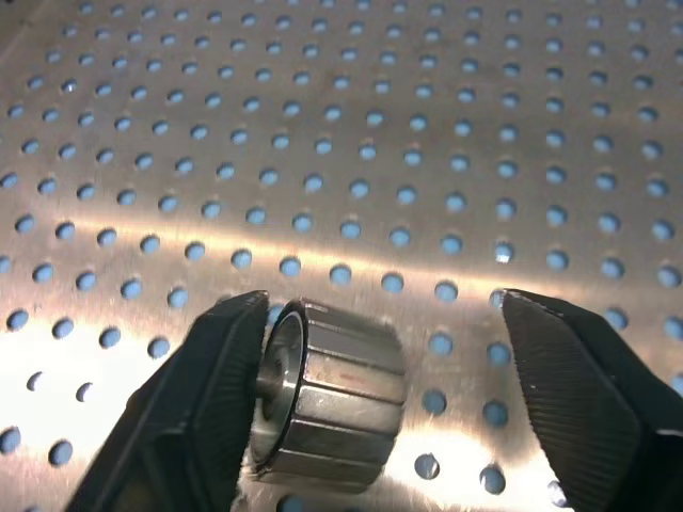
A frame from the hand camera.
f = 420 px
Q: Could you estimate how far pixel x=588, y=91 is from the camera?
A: 15.3 cm
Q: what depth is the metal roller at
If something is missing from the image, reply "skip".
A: 8.2 cm
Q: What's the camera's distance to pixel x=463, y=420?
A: 10.7 cm
